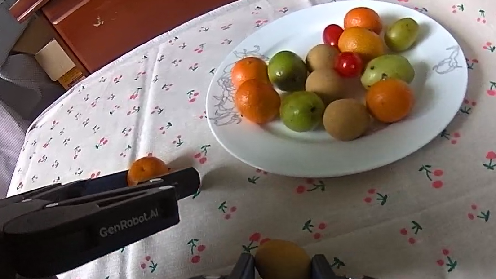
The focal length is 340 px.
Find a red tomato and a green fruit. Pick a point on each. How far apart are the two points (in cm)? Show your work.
Red tomato: at (348, 64), depth: about 21.3 cm
Green fruit: at (301, 108), depth: about 20.4 cm
Offset in the image plane: about 4.8 cm
Depth offset = 21.3 - 20.4 = 0.9 cm
Distance = sqrt(offset in the image plane^2 + depth offset^2) = sqrt(4.8^2 + 0.9^2) = 4.9 cm
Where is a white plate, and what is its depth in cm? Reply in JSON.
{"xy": [268, 147], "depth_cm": 21.9}
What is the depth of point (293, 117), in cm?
20.8
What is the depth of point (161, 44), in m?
0.379
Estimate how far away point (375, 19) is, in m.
0.238
